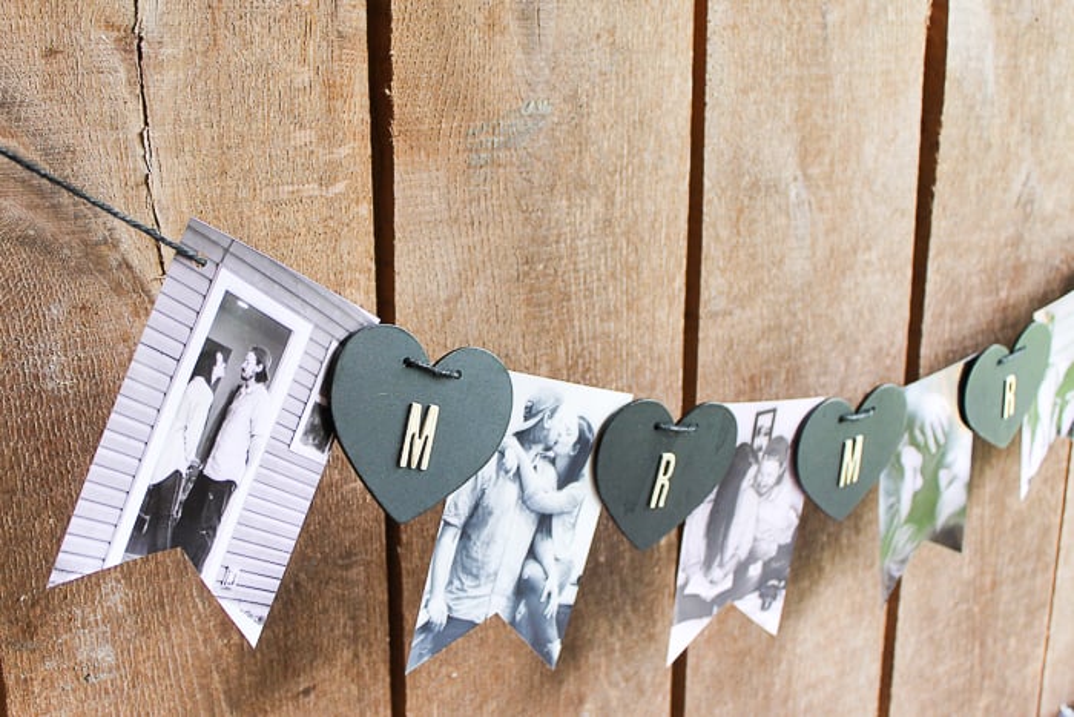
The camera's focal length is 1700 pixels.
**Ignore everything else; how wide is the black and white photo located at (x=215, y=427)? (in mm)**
~83 mm

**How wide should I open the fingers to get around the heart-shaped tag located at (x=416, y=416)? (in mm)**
~76 mm

